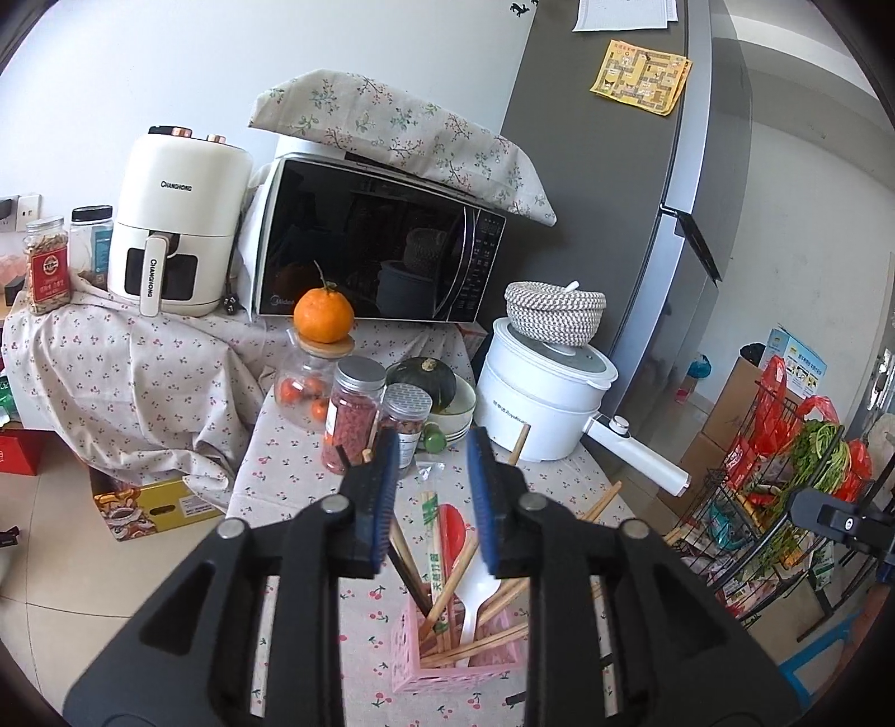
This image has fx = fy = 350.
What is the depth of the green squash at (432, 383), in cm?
53.3
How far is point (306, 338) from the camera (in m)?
0.445
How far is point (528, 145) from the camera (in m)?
0.792
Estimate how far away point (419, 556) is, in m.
0.328
